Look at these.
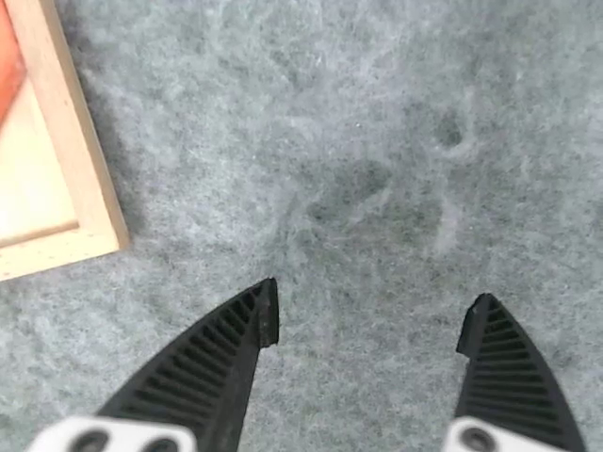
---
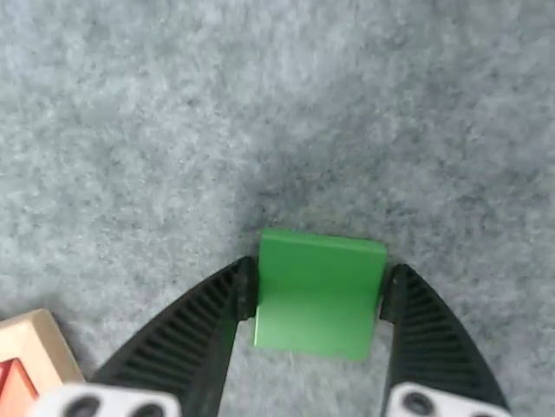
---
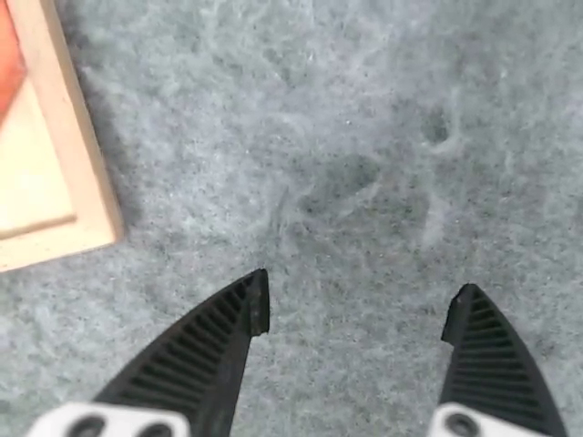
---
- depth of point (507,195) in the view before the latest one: 10.9 cm
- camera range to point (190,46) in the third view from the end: 13.2 cm
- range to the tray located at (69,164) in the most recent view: 12.7 cm
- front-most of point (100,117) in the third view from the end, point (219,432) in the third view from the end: Point (219,432) in the third view from the end
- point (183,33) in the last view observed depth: 13.1 cm
